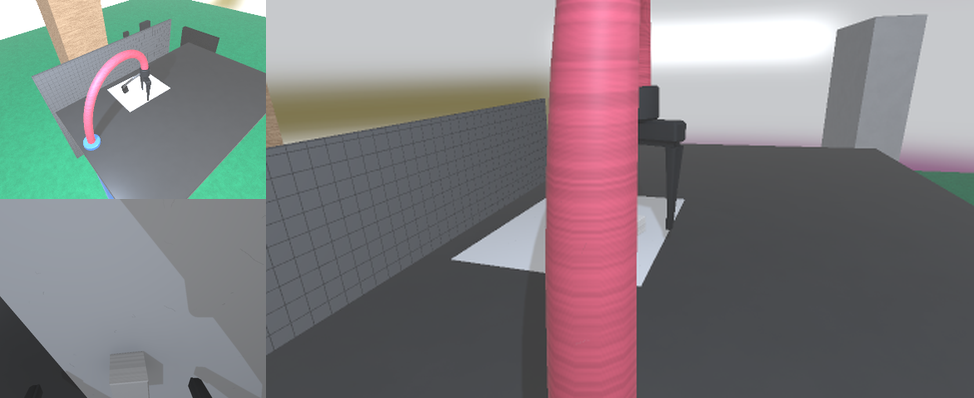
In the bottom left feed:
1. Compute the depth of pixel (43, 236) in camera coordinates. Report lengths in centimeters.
8.8 centimeters or so.
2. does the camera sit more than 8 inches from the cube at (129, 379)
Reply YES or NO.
NO
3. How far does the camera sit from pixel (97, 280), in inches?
I'd estimate 4.1 inches.
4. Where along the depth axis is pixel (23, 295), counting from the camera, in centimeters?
I'd say 10.4 centimeters.
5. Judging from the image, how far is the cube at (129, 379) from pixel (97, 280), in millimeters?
It comes to 67 millimeters.
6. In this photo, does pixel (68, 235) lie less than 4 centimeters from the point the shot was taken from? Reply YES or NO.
NO
